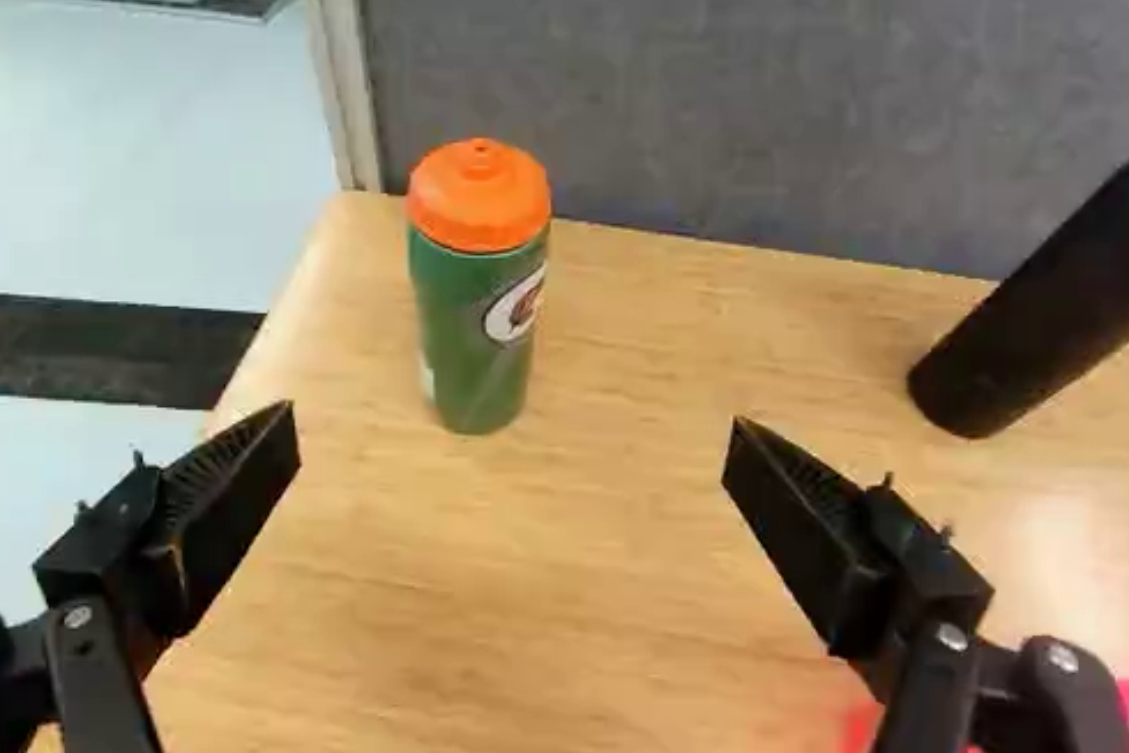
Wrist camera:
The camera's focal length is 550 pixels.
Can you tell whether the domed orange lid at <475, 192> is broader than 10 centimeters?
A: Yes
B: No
B: No
